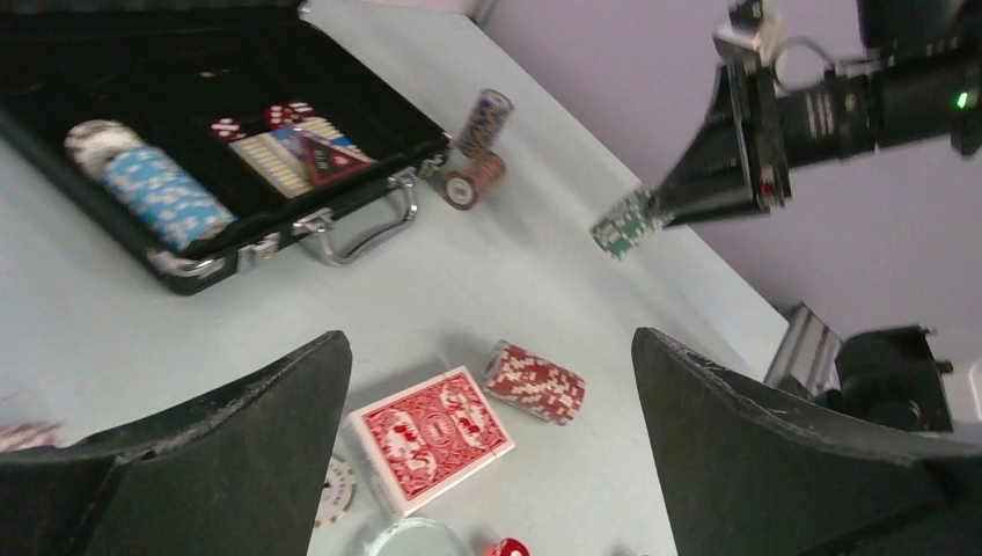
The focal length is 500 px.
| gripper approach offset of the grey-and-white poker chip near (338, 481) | 7 mm |
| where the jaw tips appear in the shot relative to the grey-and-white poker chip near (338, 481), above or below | above |
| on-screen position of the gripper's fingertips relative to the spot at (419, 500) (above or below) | above |
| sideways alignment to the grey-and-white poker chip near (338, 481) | 84 mm to the left |
